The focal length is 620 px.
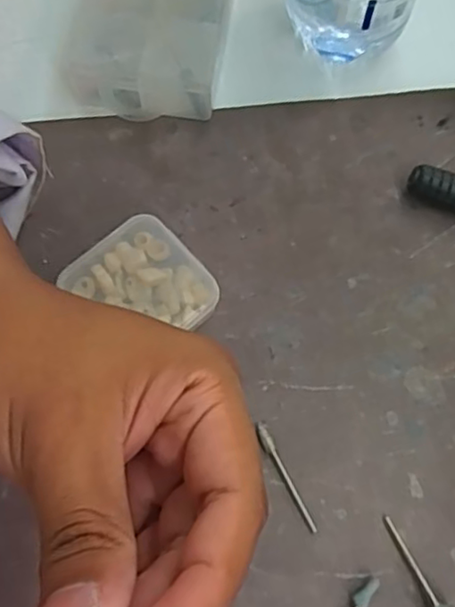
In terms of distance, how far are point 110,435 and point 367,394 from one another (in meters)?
0.142

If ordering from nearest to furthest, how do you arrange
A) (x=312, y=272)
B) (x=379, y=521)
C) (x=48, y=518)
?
(x=48, y=518), (x=379, y=521), (x=312, y=272)

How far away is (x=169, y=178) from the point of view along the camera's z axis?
1.000 ft

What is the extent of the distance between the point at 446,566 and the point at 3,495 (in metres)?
0.181

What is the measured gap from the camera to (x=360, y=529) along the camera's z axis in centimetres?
26.0

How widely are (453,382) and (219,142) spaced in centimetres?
16.2

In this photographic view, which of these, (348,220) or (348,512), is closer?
(348,512)

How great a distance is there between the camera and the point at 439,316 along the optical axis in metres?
0.286

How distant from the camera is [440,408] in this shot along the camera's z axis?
274 millimetres

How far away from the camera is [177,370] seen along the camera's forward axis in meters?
0.177

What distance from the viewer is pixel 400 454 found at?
26.8 cm

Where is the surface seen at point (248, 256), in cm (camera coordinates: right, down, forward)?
(1.0, -2.4, 29.5)

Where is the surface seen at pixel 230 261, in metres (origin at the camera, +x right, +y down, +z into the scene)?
(0.002, -0.021, 0.294)

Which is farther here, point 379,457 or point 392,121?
point 392,121

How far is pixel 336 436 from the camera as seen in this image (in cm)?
27.1

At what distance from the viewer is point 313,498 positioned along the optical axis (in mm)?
263

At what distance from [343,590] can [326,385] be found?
0.079m

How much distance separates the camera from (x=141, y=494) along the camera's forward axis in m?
0.191

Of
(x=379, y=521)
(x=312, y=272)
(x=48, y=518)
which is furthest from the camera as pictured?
(x=312, y=272)

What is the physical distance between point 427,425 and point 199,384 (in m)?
0.139

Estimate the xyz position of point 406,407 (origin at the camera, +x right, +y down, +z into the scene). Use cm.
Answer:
(7.8, 4.4, 27.4)

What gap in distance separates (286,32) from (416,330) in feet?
0.588
